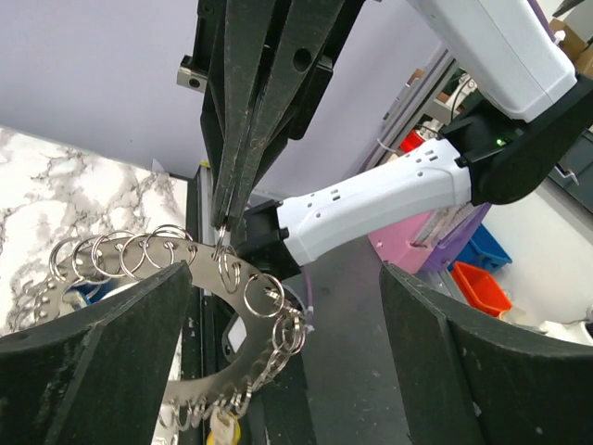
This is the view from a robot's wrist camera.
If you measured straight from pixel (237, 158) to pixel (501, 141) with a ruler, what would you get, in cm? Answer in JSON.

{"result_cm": 28.3}

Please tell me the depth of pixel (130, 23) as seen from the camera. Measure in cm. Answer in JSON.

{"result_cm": 48.7}

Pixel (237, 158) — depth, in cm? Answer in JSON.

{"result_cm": 15.8}

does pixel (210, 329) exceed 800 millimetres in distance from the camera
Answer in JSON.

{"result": false}

